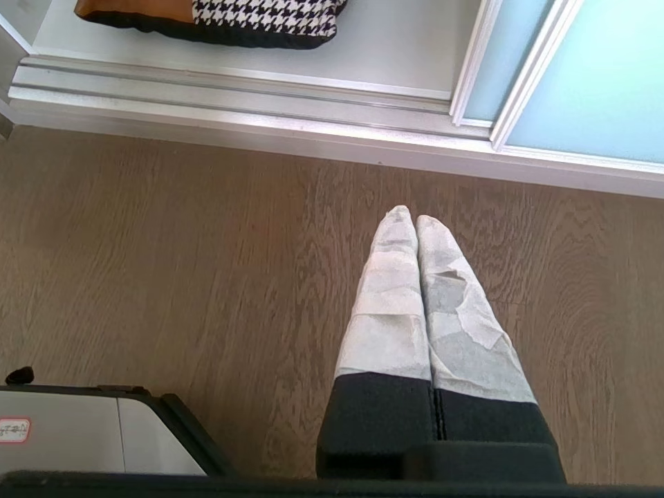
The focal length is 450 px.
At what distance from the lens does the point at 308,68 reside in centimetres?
75.2

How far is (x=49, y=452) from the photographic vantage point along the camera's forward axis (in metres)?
0.439

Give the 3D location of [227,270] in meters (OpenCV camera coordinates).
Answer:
(-0.167, 0.033, 0.737)

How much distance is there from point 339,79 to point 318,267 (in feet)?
1.031

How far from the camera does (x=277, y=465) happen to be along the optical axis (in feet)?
2.121

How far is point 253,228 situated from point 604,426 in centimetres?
63.5

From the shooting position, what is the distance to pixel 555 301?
69.2cm

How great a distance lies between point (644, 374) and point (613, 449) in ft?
0.419

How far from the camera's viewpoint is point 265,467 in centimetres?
64.4

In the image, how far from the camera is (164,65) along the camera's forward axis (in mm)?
774

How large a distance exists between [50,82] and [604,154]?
0.908 meters

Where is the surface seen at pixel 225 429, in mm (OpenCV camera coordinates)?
(-155, 264, 668)

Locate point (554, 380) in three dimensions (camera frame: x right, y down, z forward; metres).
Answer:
(0.345, 0.203, 0.660)

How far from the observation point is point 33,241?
0.773 m

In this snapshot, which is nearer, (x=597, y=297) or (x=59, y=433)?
(x=59, y=433)

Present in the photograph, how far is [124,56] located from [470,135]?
59.5 centimetres

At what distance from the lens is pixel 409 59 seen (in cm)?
74.5

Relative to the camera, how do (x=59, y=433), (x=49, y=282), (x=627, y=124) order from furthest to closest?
1. (x=49, y=282)
2. (x=627, y=124)
3. (x=59, y=433)

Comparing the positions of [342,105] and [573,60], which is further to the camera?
[342,105]

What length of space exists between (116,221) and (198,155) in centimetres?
17.4

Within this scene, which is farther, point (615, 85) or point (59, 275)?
point (59, 275)

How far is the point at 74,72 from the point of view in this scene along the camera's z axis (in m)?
0.782

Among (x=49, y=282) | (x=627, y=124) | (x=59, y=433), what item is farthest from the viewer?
(x=49, y=282)
